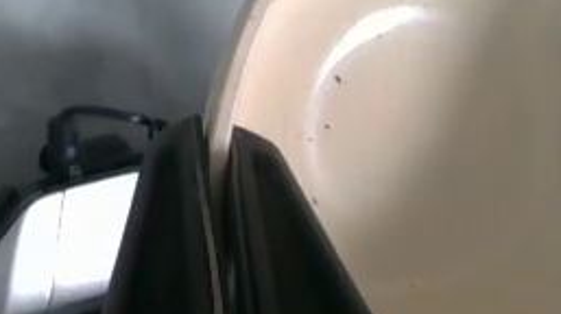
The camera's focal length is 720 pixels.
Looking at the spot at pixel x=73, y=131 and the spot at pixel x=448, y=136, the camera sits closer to the spot at pixel x=448, y=136.
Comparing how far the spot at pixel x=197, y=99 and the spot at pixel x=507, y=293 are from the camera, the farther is the spot at pixel x=197, y=99.
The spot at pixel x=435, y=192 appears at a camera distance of 19.7 centimeters.
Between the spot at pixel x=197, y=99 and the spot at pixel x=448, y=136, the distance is 61.5 centimeters.
